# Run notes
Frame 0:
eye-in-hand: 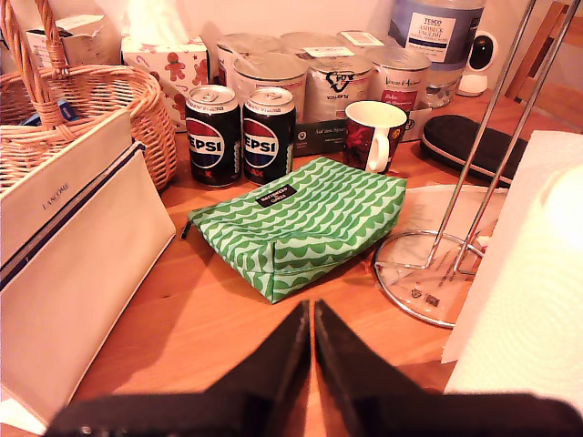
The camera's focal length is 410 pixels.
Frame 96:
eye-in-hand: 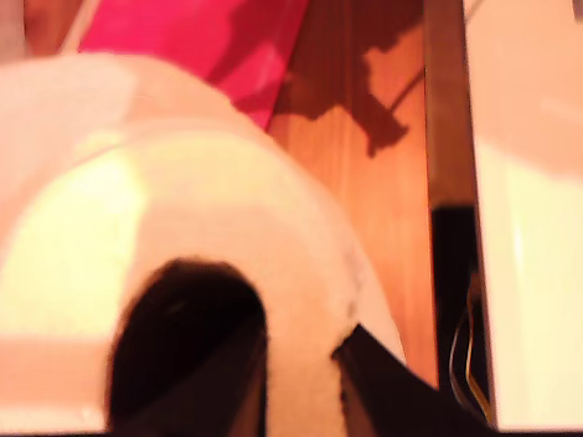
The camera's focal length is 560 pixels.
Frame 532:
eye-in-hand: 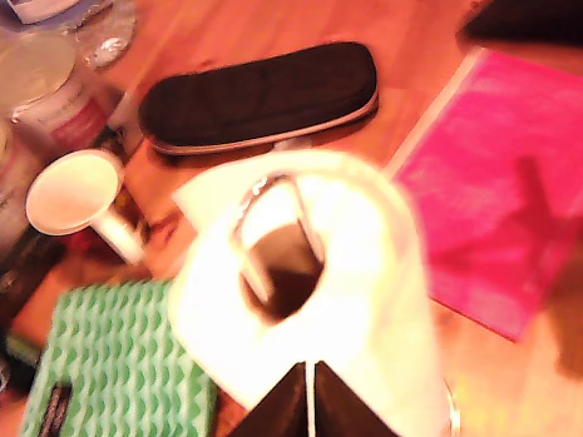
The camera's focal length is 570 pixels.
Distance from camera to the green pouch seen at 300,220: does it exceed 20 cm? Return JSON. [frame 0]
{"result": true}

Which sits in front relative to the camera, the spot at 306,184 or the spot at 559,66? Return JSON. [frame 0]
{"result": "spot at 306,184"}

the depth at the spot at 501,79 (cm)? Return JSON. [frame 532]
{"result_cm": 55.6}

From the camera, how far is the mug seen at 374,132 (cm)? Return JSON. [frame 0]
{"result_cm": 53.5}

